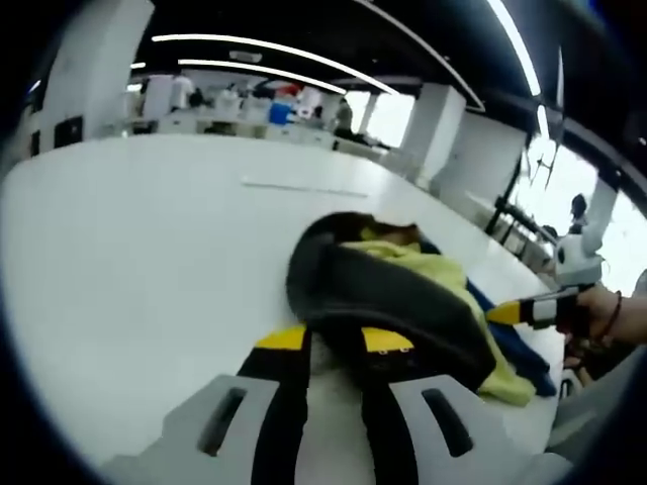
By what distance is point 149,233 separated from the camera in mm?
171

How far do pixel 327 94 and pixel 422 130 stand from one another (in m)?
2.94

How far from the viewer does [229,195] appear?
0.986 feet

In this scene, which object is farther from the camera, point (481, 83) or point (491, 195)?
point (491, 195)

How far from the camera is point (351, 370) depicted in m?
0.13

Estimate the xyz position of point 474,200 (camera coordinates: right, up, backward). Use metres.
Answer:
(1.477, 0.384, -1.838)

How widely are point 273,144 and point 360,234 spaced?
0.69 m

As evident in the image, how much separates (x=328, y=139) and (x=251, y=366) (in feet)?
8.39

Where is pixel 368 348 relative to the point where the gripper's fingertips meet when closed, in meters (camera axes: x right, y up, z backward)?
(0.019, 0.002, 0.040)

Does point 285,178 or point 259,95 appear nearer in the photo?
point 285,178

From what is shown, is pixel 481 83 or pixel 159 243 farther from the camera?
pixel 481 83

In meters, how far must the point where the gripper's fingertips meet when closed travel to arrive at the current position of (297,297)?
0.04

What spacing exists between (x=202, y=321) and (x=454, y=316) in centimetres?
17.7

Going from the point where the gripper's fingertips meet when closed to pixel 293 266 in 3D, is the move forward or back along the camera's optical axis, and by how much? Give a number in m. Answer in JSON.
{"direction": "forward", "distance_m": 0.055}

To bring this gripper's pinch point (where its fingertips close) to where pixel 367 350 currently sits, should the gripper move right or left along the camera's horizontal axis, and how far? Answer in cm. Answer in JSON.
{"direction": "right", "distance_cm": 1.8}

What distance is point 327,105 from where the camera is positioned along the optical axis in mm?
5084

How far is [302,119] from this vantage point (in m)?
4.59

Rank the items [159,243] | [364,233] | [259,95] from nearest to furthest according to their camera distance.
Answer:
[159,243]
[364,233]
[259,95]

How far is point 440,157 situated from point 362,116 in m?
2.48

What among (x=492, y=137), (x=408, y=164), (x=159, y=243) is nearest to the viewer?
(x=159, y=243)

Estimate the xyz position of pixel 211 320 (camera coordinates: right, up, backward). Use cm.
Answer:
(-8.5, -5.9, -12.7)

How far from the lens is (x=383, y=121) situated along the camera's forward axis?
16.193 feet

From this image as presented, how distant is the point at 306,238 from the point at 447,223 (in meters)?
0.48

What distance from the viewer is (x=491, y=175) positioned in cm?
344.7

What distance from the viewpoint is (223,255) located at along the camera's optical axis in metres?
0.19

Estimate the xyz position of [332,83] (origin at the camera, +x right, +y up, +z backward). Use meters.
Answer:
(0.024, 4.586, -5.192)

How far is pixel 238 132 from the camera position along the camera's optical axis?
3.82 metres
